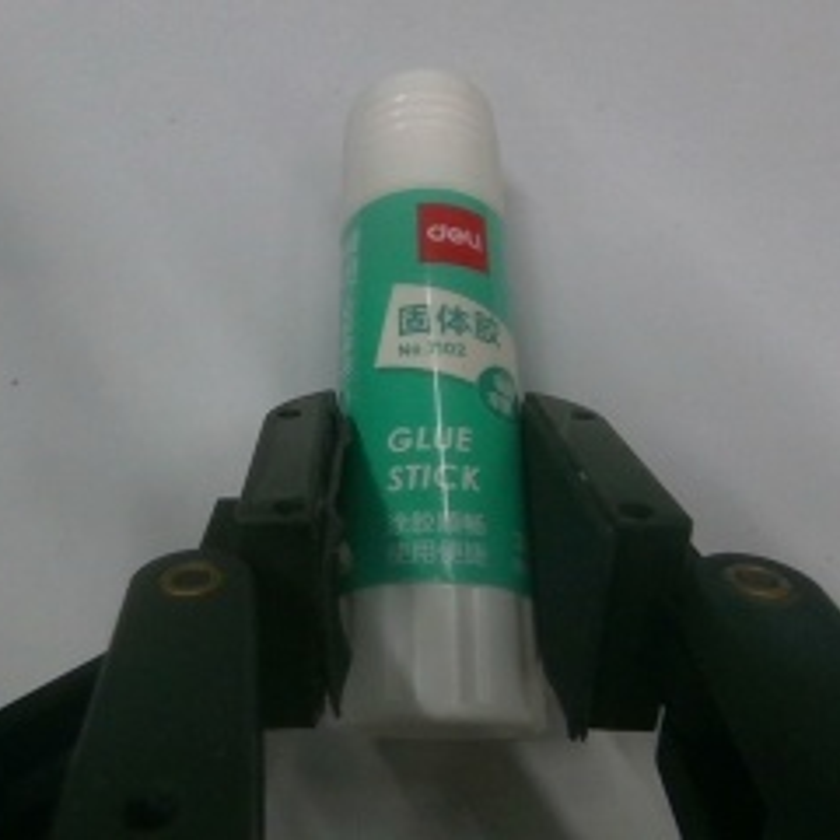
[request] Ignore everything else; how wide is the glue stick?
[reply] 2.0 centimetres
